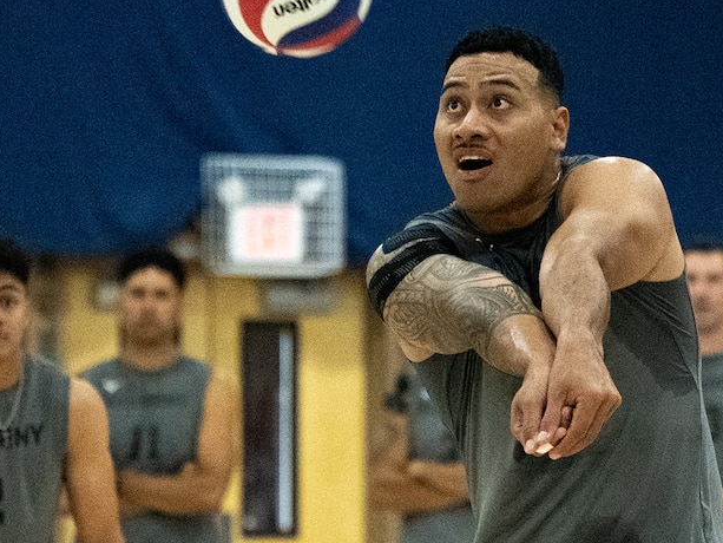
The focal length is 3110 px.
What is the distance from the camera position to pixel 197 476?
36.9 ft

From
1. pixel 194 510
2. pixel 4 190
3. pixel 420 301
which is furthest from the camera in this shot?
pixel 4 190

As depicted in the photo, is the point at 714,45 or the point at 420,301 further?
the point at 714,45

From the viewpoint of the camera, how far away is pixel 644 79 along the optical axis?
15.7m

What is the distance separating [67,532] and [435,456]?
2.71 metres

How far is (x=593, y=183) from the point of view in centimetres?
553

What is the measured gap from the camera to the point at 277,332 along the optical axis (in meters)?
14.8

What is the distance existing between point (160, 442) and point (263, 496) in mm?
3265

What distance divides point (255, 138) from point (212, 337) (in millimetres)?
989

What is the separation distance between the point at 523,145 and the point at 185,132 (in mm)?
8499

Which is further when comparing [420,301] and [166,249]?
[166,249]

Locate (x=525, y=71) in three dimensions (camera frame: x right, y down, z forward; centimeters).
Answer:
(31, -37, 581)

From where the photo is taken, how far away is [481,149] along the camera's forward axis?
5680mm

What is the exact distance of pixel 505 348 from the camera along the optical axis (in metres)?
4.91

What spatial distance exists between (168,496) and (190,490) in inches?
3.3

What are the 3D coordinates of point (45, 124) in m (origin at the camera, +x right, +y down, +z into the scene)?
(-1.41, -0.65, 13.86)

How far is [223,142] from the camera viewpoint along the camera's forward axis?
14.1 metres

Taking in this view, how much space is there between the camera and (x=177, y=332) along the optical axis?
466 inches

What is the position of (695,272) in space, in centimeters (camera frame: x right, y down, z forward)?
(119, 0, 1109)

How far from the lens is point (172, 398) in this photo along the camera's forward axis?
1148 centimetres

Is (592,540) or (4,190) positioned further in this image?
(4,190)

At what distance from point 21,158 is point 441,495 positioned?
3.00 m

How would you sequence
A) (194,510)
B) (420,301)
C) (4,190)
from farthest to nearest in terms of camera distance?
(4,190) → (194,510) → (420,301)
